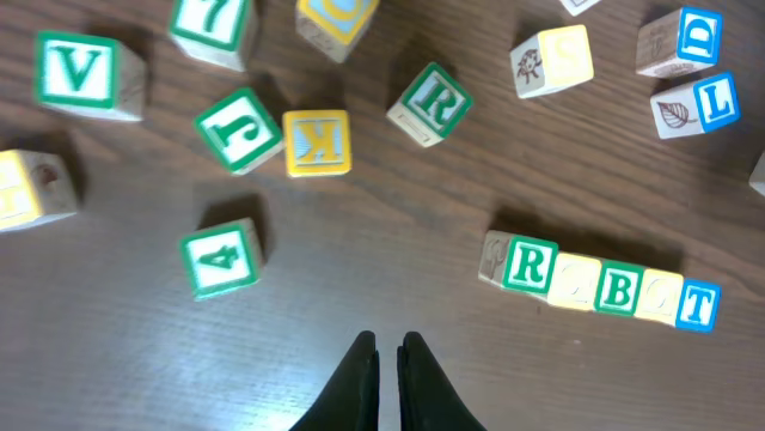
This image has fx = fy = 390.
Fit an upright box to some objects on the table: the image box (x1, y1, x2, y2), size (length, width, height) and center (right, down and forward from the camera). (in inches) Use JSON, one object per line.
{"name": "wooden letter block", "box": [35, 31, 146, 121], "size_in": [1.3, 1.3, 1.2], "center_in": [-5.2, -2.4, 7.1]}
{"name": "wooden letter block", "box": [387, 62, 473, 147], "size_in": [1.3, 1.2, 1.2], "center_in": [0.9, -2.3, 8.4]}
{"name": "wooden letter block", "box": [510, 25, 594, 98], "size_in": [1.3, 1.3, 1.2], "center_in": [3.8, -3.4, 8.9]}
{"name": "wooden letter block", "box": [478, 231, 513, 287], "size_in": [1.2, 0.2, 1.0], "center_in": [2.6, 1.0, 9.0]}

